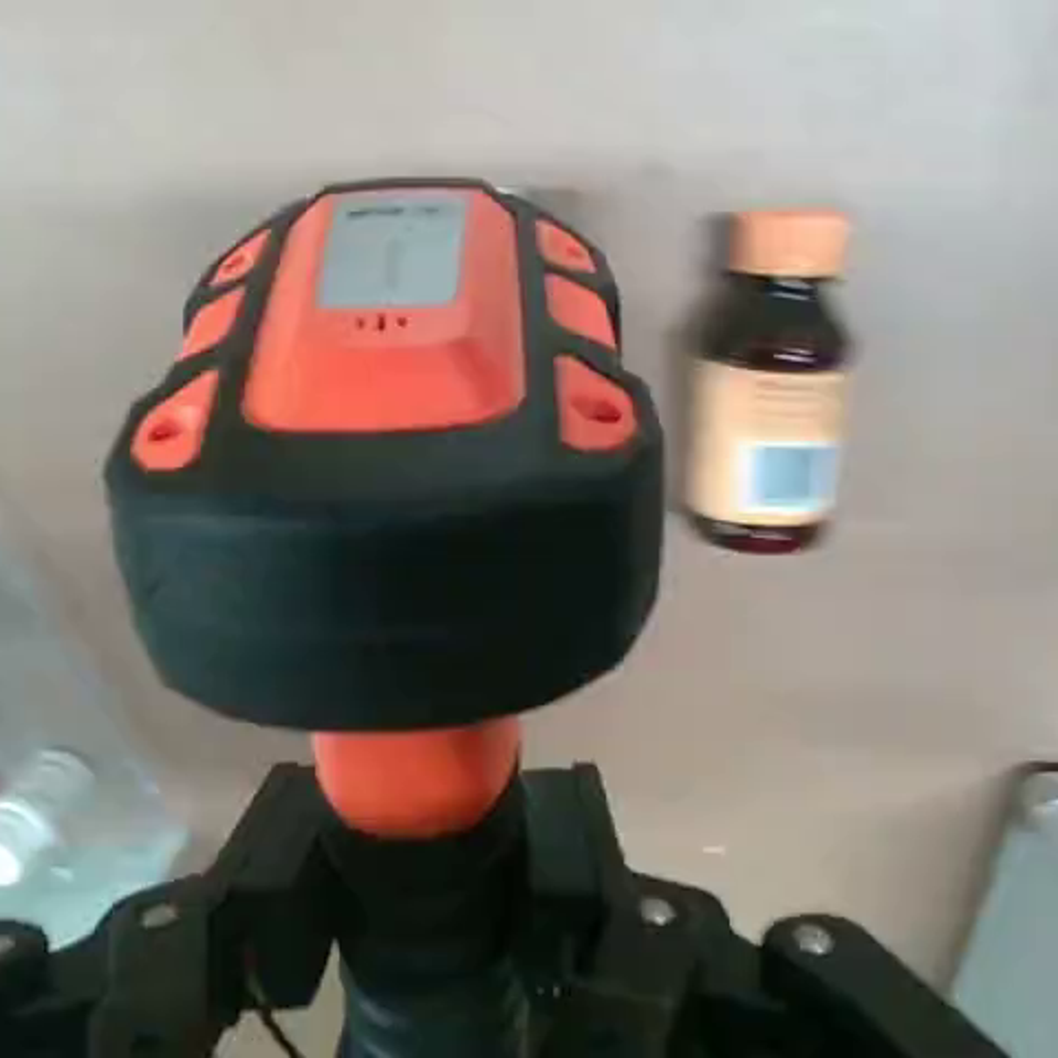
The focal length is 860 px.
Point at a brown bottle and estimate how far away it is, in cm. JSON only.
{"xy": [770, 373], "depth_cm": 24.1}
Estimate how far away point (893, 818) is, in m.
0.349
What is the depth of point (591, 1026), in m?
0.082
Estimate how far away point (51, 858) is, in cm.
42.3
